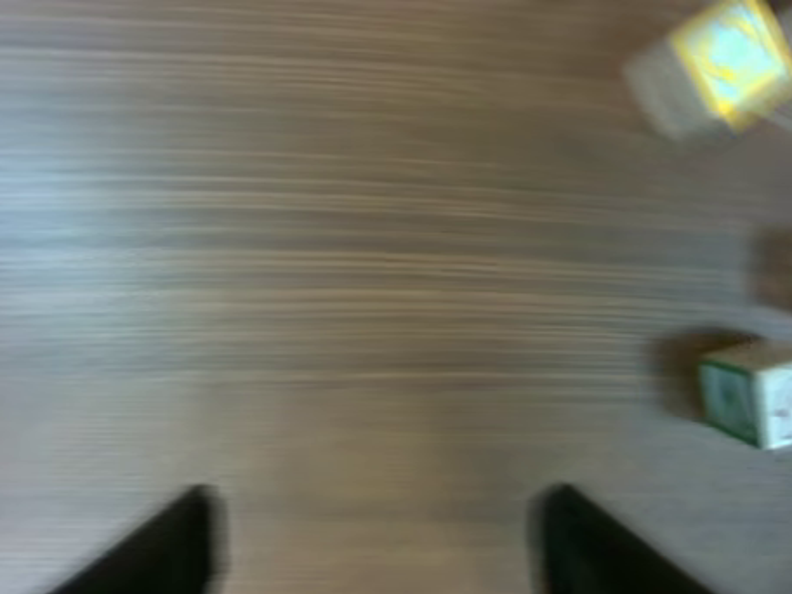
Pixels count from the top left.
- How far should the hand move laterally to line up with the cube at (773, 382) in centimeters? A rough figure will do. Use signs: + is right.
= 13
- What's the remaining forward stroke to the cube at (773, 382) in centimeters? A rough figure will do.
= 9
